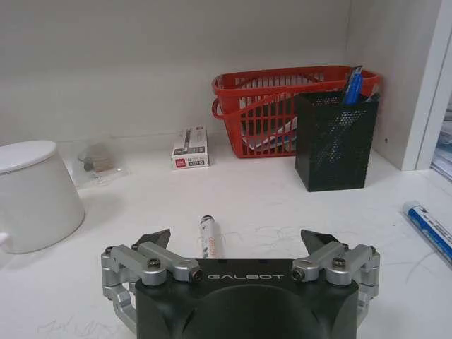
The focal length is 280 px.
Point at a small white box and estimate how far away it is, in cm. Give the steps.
Location: (191, 155)
Opposite edges: (173, 149), (207, 146)
Apparent size = √((207 − 173)² + (149 − 146)²) = 34 px
Real size ≈ 5.7 cm
Depth = focal length × real size ÷ apparent size = 280 × 5.7 ÷ 34 = 46.9 cm
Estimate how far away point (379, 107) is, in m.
0.420
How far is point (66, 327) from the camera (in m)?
0.207
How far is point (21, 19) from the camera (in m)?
0.506
